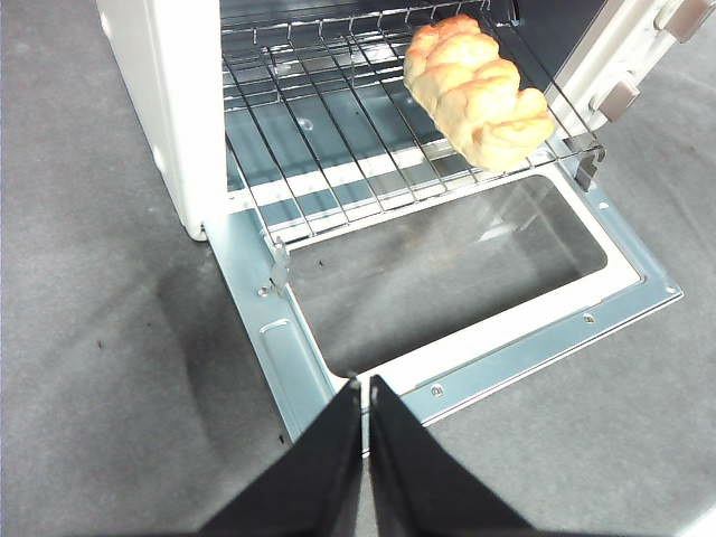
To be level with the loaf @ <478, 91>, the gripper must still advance 21.8 cm.
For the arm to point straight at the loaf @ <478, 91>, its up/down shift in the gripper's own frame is 6.4 cm up.
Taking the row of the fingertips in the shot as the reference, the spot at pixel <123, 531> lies below it.
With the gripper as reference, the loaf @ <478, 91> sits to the right.
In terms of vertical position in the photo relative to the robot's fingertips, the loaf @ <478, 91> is further up.
